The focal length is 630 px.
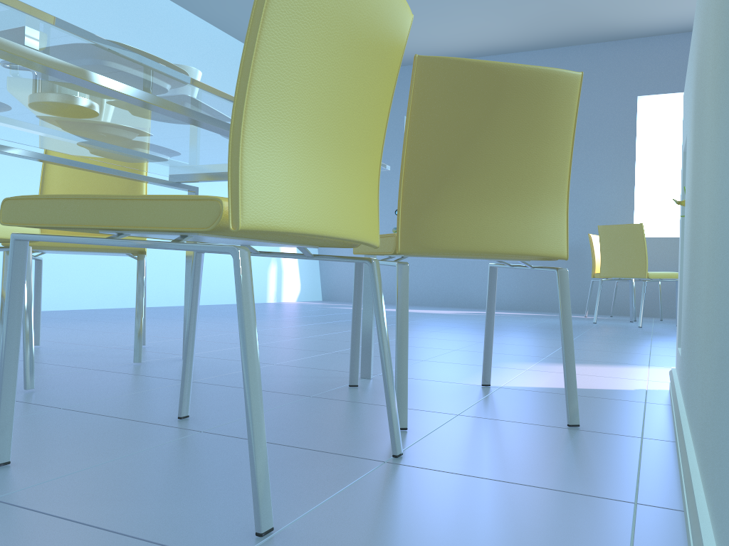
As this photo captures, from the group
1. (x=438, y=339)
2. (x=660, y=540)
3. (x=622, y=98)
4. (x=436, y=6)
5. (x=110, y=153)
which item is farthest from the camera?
(x=622, y=98)

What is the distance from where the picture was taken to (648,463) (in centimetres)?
101

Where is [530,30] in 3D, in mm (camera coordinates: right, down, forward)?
(1464, -2142, 5562)

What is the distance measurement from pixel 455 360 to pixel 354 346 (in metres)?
0.70

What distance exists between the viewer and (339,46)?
0.81 meters

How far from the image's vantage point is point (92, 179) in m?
2.23

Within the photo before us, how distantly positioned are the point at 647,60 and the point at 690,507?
5.83 metres

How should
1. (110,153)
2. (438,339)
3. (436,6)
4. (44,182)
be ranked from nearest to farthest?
(110,153) < (44,182) < (438,339) < (436,6)

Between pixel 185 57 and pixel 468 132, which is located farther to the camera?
pixel 185 57

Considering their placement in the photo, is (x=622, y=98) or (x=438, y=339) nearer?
(x=438, y=339)

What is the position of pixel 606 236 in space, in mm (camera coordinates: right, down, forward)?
(1703, -258, 4435)

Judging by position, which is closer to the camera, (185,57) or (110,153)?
(110,153)

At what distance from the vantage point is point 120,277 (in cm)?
454

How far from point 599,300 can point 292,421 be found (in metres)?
3.76

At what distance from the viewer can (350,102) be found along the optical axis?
0.87 m

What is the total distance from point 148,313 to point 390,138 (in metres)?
3.48

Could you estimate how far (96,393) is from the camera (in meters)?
1.43

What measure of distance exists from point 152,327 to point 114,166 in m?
1.07

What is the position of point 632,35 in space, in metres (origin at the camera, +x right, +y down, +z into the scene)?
(2.38, -2.11, 5.62)

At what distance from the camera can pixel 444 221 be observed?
4.00ft

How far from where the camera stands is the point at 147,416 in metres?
1.22

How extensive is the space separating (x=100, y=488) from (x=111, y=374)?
0.94 meters

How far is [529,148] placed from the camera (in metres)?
1.24
